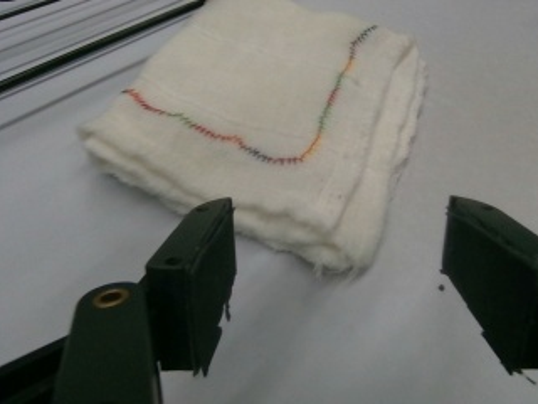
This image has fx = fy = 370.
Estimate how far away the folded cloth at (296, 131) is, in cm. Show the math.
Actual size ≈ 13.6 cm
Opposite edges: (138, 77), (404, 168)
Apparent size = √((404 - 138)² + (168 - 77)²) = 281 px
Depth = focal length · actual size / apparent size = 370 · 13.6 / 281 = 17.9 cm
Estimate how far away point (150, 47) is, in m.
0.217
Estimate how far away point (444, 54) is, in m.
0.236
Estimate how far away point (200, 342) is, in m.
0.072
